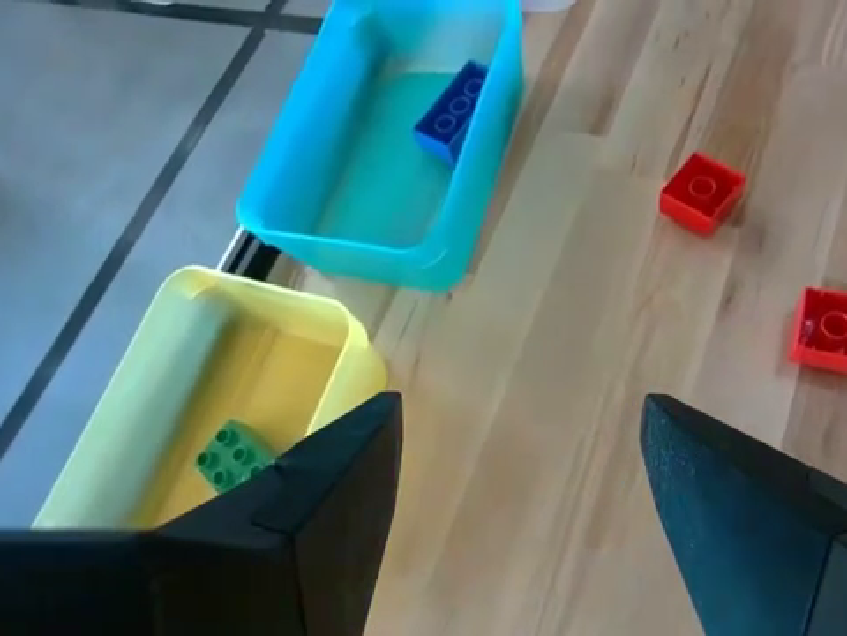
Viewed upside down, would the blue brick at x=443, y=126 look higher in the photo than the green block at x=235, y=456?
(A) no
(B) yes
A
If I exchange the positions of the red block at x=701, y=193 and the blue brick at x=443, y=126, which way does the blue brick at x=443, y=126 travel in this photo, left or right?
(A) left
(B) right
B
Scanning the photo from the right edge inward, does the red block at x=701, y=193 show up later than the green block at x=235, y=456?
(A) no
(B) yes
A
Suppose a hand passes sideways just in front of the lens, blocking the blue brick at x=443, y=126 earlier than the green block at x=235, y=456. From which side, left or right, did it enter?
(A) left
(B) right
B
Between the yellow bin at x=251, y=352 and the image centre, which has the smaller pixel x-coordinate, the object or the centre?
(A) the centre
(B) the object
B
